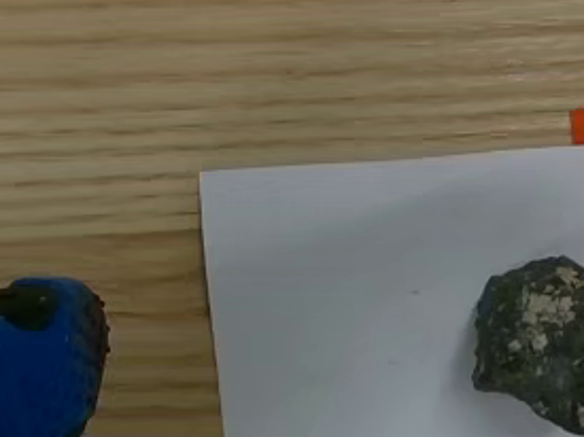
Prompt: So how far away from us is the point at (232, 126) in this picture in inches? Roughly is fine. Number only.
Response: 5

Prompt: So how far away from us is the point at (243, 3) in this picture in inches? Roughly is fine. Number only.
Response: 5

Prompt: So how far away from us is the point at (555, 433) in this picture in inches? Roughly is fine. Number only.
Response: 6

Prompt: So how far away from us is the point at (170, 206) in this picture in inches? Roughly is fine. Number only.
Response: 5

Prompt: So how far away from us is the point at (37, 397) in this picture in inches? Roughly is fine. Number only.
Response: 4

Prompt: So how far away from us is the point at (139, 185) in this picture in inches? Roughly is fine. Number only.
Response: 5

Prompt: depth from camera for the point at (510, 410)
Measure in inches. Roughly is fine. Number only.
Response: 6

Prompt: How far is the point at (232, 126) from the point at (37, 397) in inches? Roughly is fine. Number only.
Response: 2

